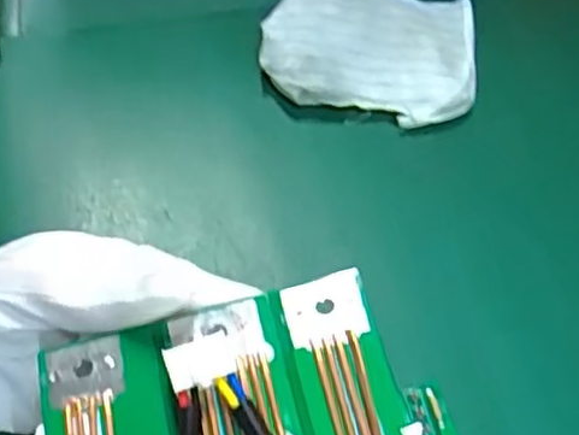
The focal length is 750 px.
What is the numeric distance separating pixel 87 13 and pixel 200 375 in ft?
1.03

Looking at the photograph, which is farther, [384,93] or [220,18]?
[220,18]

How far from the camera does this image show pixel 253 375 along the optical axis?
248 mm

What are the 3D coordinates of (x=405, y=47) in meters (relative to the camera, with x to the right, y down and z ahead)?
(0.066, -0.098, 0.437)

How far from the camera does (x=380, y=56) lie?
43.3 centimetres

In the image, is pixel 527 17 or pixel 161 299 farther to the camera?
pixel 527 17

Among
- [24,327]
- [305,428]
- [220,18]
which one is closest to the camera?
[305,428]

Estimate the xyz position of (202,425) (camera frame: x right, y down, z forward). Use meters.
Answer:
(-0.027, 0.065, 0.235)

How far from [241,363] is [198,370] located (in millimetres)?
17

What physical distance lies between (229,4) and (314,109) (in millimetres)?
107

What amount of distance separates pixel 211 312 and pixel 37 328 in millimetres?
65

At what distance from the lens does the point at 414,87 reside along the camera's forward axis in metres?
0.43

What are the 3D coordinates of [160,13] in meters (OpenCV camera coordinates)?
(-0.081, -0.129, 0.477)

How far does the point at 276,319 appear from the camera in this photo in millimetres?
254

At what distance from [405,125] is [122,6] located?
0.20 metres

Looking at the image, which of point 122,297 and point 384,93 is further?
point 384,93

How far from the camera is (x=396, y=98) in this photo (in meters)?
0.43

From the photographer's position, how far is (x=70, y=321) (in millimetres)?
262

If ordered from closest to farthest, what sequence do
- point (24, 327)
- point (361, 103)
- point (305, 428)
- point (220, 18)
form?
point (305, 428), point (24, 327), point (361, 103), point (220, 18)

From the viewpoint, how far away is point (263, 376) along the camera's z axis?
0.25 m

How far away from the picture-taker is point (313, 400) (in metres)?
0.25

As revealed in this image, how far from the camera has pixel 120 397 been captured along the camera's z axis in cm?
24.6

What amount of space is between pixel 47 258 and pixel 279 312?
0.292ft
